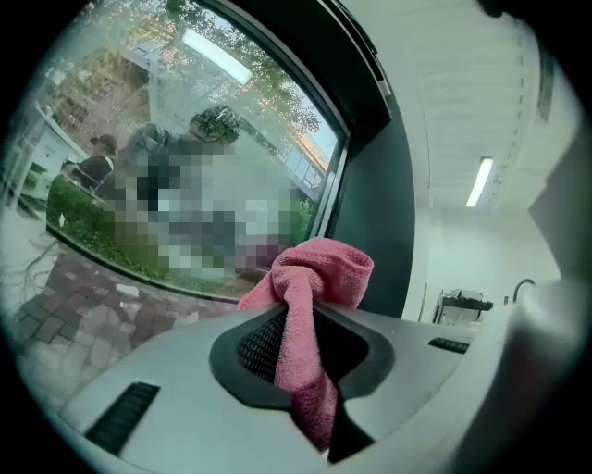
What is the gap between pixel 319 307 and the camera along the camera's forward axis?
0.291ft

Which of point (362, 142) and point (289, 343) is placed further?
point (362, 142)

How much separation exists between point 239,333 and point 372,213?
149 mm

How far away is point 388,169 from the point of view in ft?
0.447

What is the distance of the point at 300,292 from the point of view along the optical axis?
0.318 feet

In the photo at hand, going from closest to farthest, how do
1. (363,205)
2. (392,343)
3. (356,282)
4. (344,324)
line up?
(392,343)
(344,324)
(356,282)
(363,205)

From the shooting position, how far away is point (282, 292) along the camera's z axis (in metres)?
0.102

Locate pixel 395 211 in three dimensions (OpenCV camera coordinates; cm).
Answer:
(9.3, -2.2, 11.5)

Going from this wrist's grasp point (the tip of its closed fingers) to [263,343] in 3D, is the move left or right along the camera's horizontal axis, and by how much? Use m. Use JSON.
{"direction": "left", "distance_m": 0.028}

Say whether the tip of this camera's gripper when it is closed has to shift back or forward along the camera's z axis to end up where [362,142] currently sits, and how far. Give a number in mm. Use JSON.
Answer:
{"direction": "forward", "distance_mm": 75}

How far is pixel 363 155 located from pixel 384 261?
154 mm

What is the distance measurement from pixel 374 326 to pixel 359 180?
0.159 meters

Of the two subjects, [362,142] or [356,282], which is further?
[362,142]

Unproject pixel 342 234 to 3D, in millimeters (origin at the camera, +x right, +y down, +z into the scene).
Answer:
(50, 0, 149)

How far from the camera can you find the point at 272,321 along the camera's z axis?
0.079m

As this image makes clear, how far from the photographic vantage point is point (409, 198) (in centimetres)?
10.8

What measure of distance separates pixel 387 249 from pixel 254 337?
0.119 metres

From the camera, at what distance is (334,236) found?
15.5cm

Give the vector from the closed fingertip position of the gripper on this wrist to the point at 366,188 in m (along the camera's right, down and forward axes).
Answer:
(0.074, -0.108, 0.040)

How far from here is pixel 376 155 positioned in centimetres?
15.5

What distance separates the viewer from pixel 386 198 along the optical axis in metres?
0.127

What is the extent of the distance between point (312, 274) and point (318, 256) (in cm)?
1.4

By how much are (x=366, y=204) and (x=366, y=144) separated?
11.2cm

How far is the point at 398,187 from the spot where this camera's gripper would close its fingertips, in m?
0.140

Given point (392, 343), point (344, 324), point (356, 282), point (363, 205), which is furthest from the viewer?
point (363, 205)

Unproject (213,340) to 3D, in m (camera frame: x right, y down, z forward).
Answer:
(-0.041, 0.051, 0.052)

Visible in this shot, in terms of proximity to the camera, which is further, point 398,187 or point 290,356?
point 398,187
